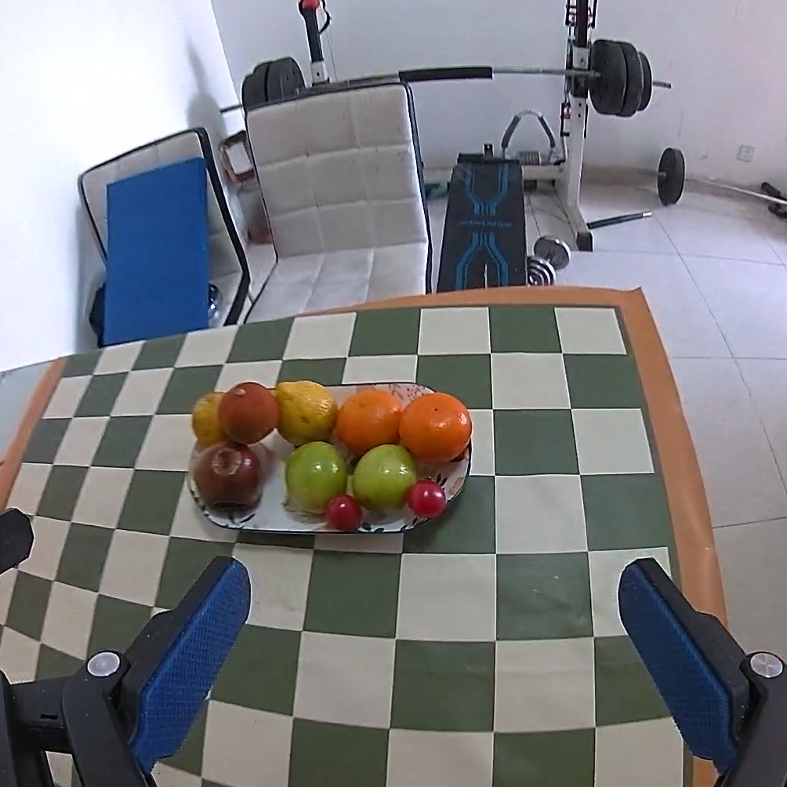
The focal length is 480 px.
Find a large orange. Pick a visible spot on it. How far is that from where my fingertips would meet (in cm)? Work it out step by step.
Where the fingertips would meet: at (435, 560), depth ≈ 12.9 cm
Large orange: at (433, 420), depth ≈ 40.4 cm
Ahead = object depth − fingertip depth = 40.4 − 12.9 = 27.5 cm
Right of the fingertips ≈ 0.1 cm
Down from the fingertips ≈ -4.2 cm
Total distance = √(ahead² + right² + down²) = √(27.5² + 0.1² + (-4.2)²) = 27.8 cm
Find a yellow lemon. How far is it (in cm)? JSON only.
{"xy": [307, 406], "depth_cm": 42.7}
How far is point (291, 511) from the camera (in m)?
0.428
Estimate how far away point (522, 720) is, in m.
0.320
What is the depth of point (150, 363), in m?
0.575
